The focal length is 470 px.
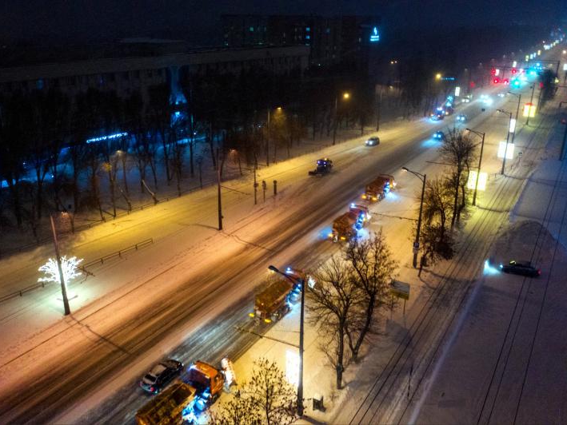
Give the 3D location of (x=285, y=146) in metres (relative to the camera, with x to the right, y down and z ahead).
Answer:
(0.23, -9.86, 69.88)

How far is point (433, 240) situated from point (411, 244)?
13.7ft

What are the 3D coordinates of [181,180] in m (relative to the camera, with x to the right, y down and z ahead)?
(-11.97, -3.82, 54.98)

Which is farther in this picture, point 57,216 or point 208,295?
point 57,216

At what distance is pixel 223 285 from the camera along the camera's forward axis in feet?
105

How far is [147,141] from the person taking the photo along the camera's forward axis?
166 ft

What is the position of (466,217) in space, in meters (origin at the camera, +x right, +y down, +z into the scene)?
(17.06, 0.48, 43.76)

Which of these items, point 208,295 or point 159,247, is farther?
point 159,247

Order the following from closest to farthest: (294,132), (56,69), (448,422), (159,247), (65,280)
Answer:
(448,422)
(65,280)
(159,247)
(56,69)
(294,132)

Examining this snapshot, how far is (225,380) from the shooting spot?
22943 millimetres

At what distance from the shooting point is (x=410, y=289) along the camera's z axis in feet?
104

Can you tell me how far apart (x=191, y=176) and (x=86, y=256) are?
22.5 metres

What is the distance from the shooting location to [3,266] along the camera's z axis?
34025 mm

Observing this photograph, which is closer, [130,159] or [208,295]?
[208,295]

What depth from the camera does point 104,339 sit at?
86.2 feet

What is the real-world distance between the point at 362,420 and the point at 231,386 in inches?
254

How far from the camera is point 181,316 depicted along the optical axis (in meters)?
28.4

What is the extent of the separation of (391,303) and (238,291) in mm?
9916

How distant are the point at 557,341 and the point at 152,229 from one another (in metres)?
31.0

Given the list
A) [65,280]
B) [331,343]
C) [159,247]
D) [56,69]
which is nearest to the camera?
[331,343]

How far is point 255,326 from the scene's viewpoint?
27.5 m

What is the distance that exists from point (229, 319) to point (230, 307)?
4.25 feet

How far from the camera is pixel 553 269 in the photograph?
3447 centimetres
